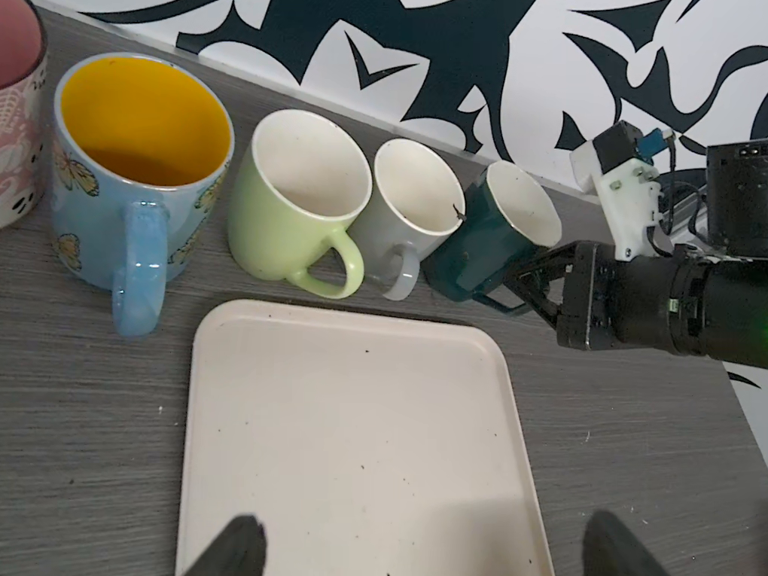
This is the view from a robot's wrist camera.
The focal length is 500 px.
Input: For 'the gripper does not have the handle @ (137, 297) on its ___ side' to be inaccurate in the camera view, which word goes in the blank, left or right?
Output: Left.
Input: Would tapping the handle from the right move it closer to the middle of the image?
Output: No.
